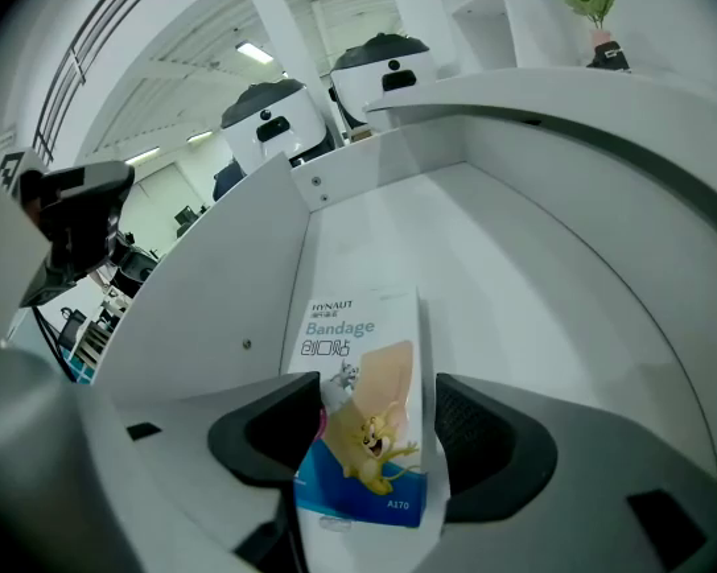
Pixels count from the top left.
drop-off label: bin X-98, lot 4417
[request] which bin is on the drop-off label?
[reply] The drop-off label says bin X-98.
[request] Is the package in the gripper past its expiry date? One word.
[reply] Unknown
[request] Does the camera see the spot at (495,365) from a shorter distance than the point seen at (511,258)?
[reply] yes
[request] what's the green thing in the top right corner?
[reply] Leaves of a plant
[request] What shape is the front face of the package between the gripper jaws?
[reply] Rectangular
[request] What is the direct line distance between the bandage box seen at (350,336) and the spot at (446,188) in inches? A rough figure will do.
[reply] ~9 inches
